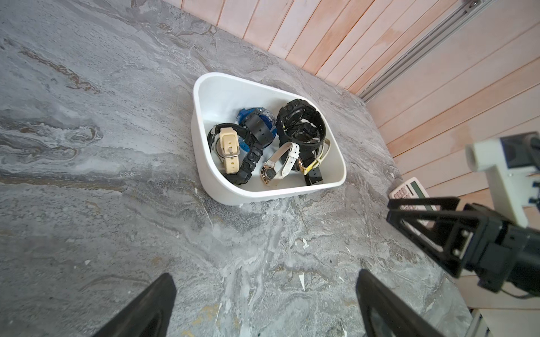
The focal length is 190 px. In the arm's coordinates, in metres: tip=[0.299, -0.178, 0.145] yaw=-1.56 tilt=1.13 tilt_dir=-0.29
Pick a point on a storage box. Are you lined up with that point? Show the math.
Storage box: at (224, 94)
Where the gripper would land if lowered straight down: (197, 291)
Offset right in the picture ≈ -0.018 m (as if seen from straight overhead; perspective puts the point's pixel right of the landing spot)
Offset up in the picture ≈ 0.221 m
Picture right, in the arm's axes = (cos(yaw), sin(yaw)) = (cos(-1.56), sin(-1.56)) = (0.011, -1.000)
Picture up, in the arm's axes = (-sin(yaw), cos(yaw)) = (1.000, 0.011)
Move = offset right × picture right + offset up × picture up = -0.018 × (0.011, -1.000) + 0.221 × (1.000, 0.011) = (0.221, 0.020) m
New position = tip + move = (0.299, -0.178) + (0.221, 0.020) = (0.520, -0.158) m
Distance to move = √(0.221² + 0.020²) = 0.222 m
Lined up (within 0.02 m)? 0.222 ≥ 0.02, so no
